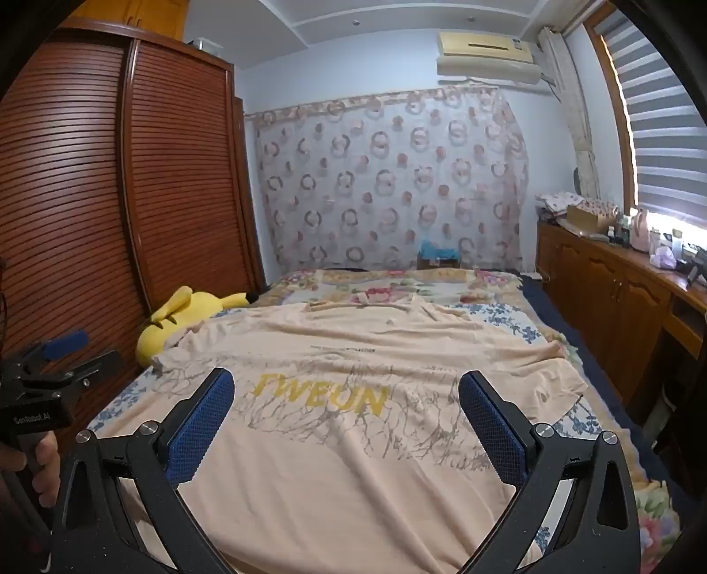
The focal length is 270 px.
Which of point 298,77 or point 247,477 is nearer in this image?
point 247,477

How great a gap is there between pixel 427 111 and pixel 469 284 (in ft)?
4.732

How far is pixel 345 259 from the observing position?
2342mm

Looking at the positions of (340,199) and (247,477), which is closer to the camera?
(247,477)

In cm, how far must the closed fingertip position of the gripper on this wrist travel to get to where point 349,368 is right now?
23.5

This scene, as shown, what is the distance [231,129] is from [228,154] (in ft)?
0.513

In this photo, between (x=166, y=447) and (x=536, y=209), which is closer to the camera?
(x=166, y=447)

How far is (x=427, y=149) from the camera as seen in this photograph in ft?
6.105

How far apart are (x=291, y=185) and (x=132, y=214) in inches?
64.73

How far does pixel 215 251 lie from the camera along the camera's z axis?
120.0 centimetres

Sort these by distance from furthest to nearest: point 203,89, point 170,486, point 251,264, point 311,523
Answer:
point 251,264 > point 203,89 > point 311,523 > point 170,486

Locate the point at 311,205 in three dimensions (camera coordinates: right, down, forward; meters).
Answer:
(-0.298, -0.751, 2.230)

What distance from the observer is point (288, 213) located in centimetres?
230.3

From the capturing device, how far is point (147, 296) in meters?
0.811

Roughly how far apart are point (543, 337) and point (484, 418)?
390 millimetres

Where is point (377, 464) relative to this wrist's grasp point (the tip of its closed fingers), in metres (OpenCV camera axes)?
(0.027, 0.121, 0.084)

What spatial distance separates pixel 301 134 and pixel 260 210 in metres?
0.787

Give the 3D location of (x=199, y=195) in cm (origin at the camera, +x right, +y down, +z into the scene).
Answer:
(-67.7, -44.9, 106.0)

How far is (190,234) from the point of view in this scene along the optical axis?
1.031 metres

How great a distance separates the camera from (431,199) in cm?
200.2

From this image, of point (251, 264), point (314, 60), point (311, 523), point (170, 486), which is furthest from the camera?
point (314, 60)

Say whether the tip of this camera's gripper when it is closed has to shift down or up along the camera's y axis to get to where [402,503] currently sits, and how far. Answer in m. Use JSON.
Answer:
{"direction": "down", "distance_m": 0.135}

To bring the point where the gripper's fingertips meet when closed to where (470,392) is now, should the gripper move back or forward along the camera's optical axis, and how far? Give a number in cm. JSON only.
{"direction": "back", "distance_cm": 3.7}

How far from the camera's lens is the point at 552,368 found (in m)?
0.269

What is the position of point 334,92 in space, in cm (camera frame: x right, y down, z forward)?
(-10.1, -168.3, 183.6)

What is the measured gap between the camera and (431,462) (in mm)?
206

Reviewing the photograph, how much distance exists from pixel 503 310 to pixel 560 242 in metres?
1.613
